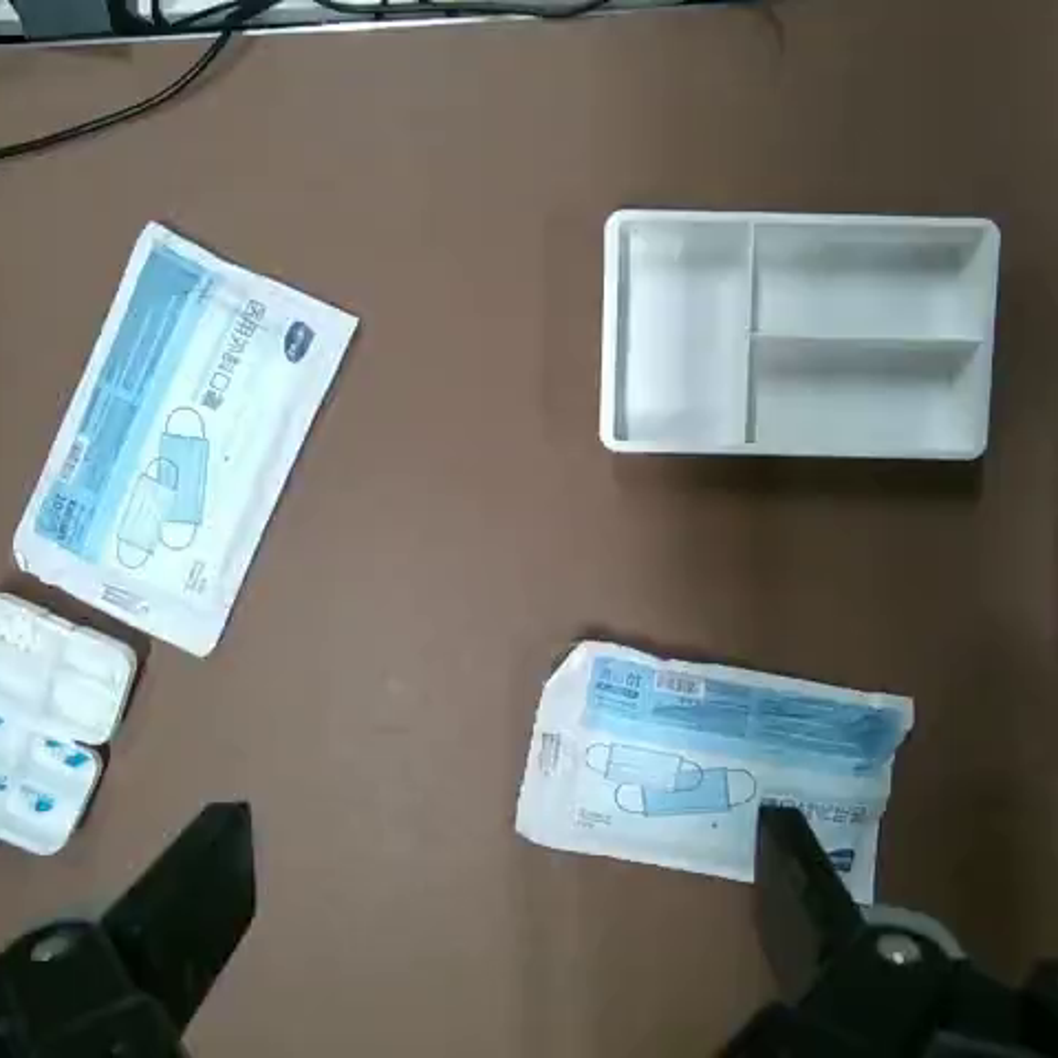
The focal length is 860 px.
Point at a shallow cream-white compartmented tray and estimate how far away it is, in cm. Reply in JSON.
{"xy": [763, 331], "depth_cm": 54.5}
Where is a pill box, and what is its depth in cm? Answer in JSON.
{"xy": [9, 761], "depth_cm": 57.2}
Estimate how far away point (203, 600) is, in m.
0.564
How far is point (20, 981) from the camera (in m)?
0.090
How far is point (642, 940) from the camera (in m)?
0.587
